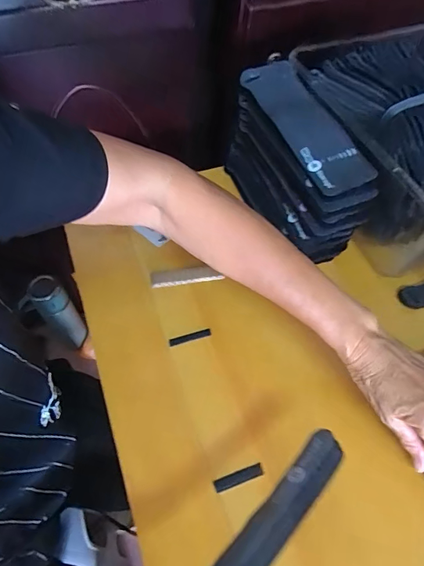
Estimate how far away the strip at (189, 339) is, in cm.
43.6
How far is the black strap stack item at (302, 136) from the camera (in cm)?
44.1
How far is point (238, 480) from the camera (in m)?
0.357
